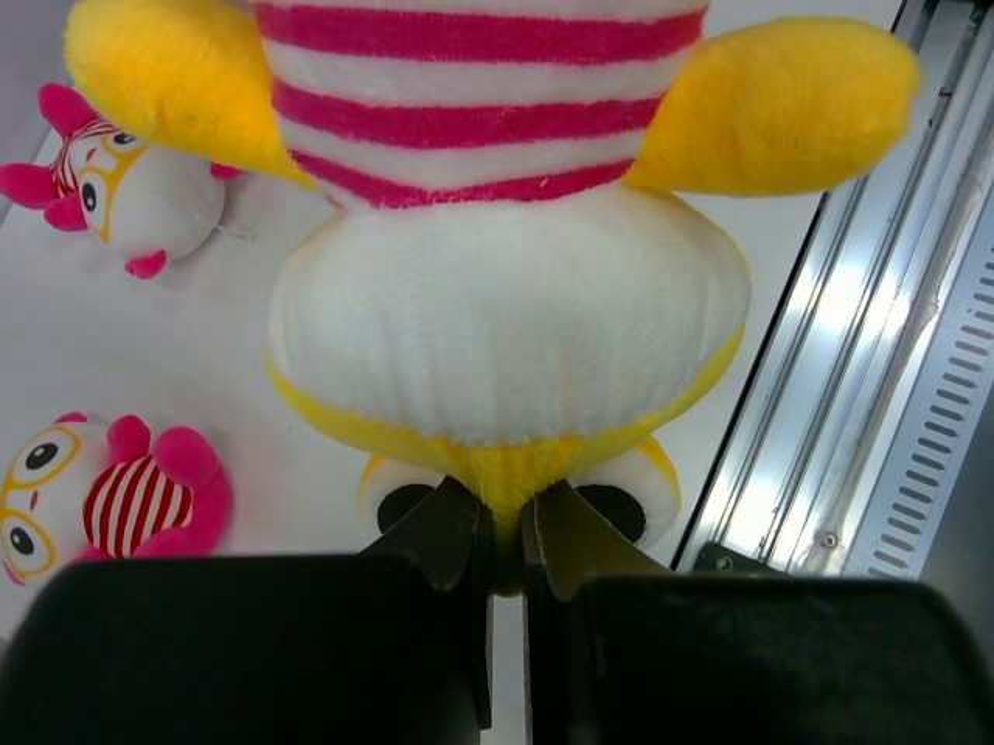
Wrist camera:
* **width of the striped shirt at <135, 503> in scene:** 6.7 centimeters.
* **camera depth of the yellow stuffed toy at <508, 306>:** 9.2 centimeters.
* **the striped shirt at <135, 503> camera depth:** 42.8 centimeters.
